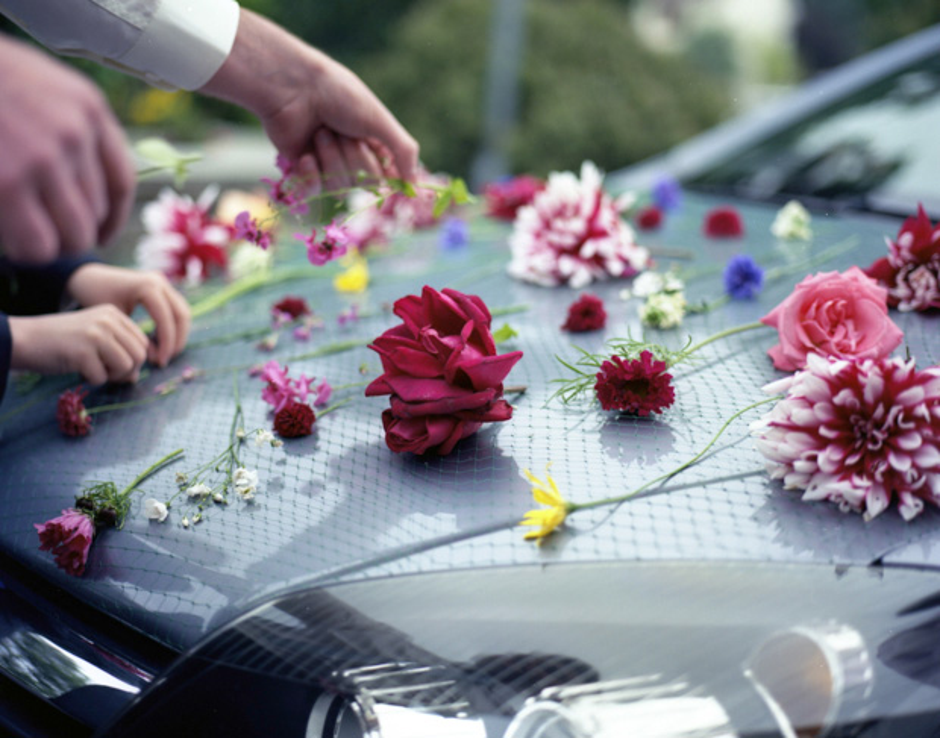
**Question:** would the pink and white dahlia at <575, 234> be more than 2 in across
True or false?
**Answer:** true

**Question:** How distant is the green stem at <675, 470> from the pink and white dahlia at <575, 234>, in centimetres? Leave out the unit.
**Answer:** 39.9

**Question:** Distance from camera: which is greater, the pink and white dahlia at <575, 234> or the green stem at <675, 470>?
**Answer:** pink and white dahlia

